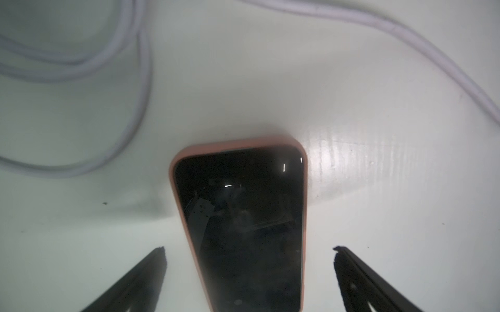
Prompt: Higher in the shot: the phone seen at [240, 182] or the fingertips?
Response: the phone seen at [240, 182]

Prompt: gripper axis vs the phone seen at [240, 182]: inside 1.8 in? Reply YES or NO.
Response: YES

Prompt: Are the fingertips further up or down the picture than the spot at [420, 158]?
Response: down

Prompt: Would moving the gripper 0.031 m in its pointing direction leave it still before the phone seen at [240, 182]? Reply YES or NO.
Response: NO

